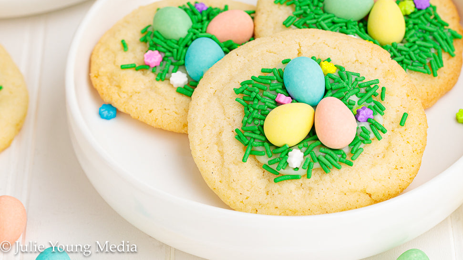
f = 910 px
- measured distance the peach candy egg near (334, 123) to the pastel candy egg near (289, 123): 1.6cm
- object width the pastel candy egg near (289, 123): 1.4cm
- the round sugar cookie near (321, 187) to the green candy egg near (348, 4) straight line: 8.4cm
